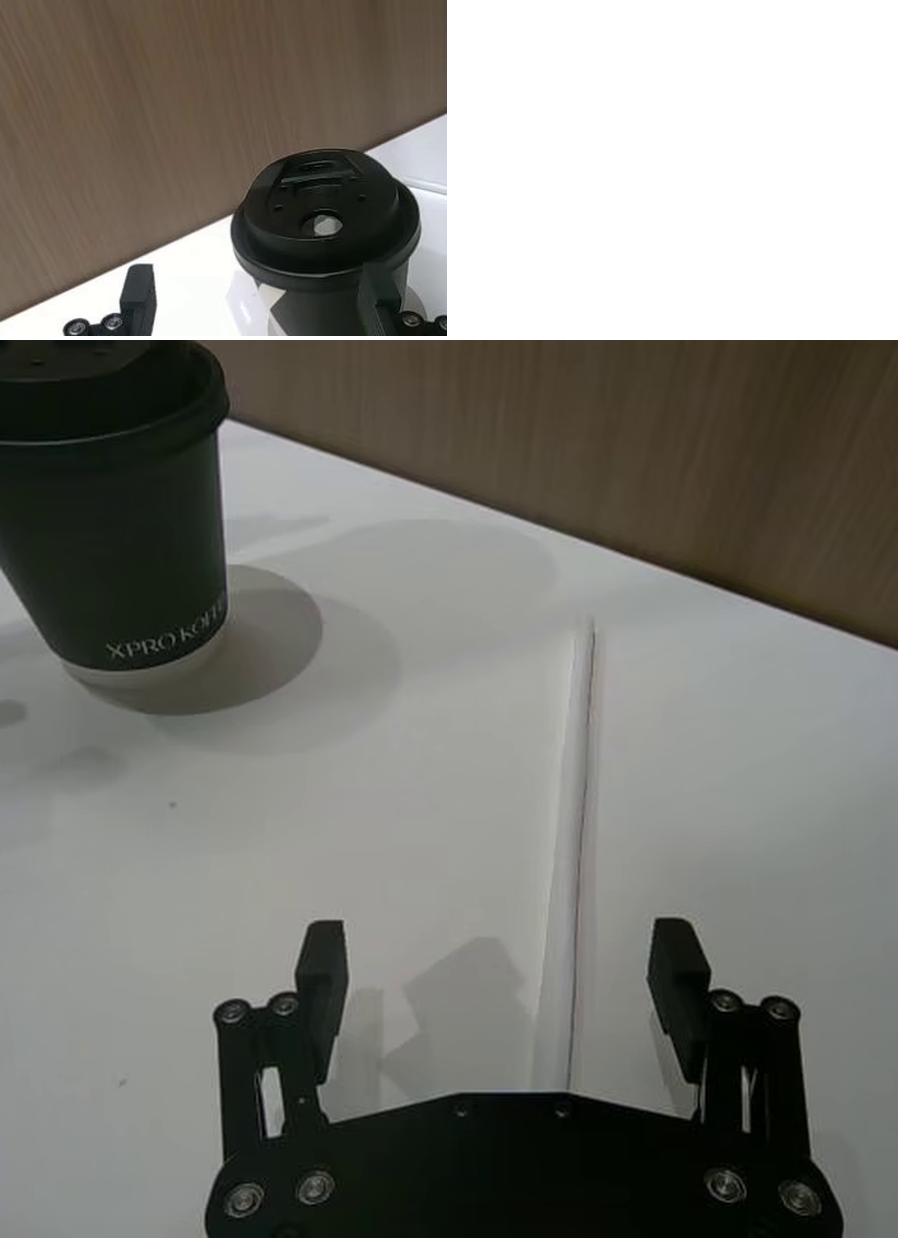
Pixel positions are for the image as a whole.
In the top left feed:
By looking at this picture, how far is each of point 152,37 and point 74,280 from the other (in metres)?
0.194

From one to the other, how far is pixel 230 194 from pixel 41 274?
161mm

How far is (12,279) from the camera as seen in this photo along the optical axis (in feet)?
1.211

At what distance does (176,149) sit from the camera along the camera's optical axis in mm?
389

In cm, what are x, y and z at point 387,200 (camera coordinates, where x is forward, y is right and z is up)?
(21.6, 7.2, -1.4)

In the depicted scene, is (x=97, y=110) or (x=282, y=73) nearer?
(x=97, y=110)

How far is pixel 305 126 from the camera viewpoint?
433 mm

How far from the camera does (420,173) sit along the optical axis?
0.415 metres

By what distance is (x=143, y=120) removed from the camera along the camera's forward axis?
1.209 feet

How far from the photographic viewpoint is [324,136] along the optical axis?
445 mm

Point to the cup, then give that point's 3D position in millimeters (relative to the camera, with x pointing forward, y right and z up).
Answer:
(322, 219), at (219, 44, -23)

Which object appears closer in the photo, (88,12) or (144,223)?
(88,12)

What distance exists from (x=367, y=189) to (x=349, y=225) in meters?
0.027

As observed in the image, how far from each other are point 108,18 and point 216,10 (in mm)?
78

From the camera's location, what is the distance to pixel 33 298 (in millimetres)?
382

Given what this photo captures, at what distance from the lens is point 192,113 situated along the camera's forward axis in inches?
15.10

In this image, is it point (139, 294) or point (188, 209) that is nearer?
point (139, 294)

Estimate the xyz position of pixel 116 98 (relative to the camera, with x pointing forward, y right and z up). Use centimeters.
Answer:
(35.5, -7.5, 4.9)
